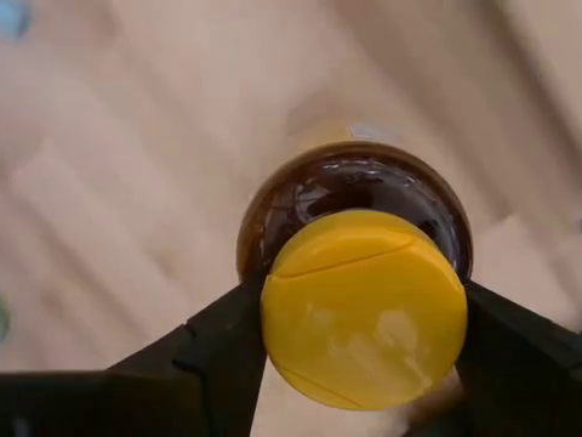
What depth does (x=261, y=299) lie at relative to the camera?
90 millimetres

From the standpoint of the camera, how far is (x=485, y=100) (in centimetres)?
25.4

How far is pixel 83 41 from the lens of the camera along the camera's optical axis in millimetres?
264

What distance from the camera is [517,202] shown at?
0.882 ft

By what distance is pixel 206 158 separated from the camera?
0.908 ft

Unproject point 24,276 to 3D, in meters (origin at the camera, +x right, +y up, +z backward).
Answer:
(-0.197, -0.043, -0.307)

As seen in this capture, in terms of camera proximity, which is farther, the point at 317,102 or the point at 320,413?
the point at 320,413

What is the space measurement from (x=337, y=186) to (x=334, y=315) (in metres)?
0.04

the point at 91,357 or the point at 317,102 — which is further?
the point at 91,357

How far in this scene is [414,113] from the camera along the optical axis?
0.26 meters

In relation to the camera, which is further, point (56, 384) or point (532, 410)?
point (532, 410)

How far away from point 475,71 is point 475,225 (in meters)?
0.11

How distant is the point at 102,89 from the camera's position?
10.64 inches

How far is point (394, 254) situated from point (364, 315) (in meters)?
0.01

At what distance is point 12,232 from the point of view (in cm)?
29.9

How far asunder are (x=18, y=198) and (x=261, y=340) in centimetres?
27.8

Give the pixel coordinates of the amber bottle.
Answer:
(357,200)

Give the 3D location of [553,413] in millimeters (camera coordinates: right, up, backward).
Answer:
(41, -31, -58)
